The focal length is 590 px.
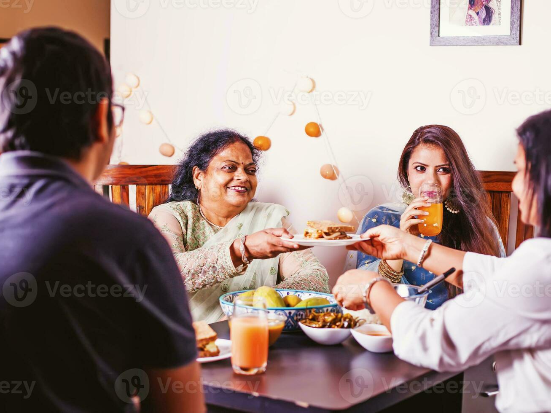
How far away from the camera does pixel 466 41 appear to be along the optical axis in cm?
257

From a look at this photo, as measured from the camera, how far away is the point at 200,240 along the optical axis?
2.62 metres

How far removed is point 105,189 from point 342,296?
1754 mm

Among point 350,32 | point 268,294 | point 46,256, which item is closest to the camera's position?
point 46,256

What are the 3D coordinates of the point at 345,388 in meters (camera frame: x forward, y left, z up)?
(1.22, -0.14, -0.38)

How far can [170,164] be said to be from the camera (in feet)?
10.0

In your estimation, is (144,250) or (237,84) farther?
(237,84)

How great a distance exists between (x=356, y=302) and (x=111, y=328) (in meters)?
0.76

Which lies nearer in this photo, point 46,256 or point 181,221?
point 46,256

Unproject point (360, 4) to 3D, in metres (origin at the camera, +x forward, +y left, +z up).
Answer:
(2.78, -0.40, 0.95)

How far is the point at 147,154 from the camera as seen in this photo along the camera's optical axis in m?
3.37

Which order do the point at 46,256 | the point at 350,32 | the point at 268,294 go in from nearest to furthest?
the point at 46,256, the point at 268,294, the point at 350,32

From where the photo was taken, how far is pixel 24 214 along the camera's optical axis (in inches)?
33.2

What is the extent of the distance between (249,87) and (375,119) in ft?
2.31

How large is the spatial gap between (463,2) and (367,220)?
1.03 m

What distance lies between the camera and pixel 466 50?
8.47 feet

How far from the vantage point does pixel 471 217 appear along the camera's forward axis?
2.41 meters

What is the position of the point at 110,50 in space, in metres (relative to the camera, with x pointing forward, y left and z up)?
(3.38, 0.94, 0.89)

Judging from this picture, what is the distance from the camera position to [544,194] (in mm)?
1172

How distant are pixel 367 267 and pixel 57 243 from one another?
174 centimetres

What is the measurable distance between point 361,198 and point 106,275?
214 centimetres

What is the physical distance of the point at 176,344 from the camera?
3.03 feet

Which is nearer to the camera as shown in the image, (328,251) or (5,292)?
(5,292)
